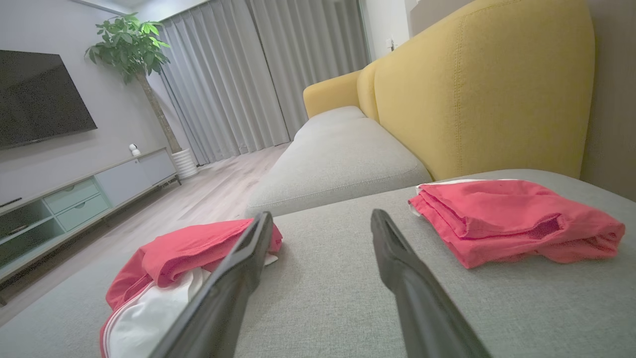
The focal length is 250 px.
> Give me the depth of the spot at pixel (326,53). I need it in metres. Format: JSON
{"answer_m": 3.40}
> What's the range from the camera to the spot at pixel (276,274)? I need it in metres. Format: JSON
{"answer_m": 0.32}
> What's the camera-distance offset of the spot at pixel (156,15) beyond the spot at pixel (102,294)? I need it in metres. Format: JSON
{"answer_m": 2.78}
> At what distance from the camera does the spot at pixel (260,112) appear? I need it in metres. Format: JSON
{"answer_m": 3.75}
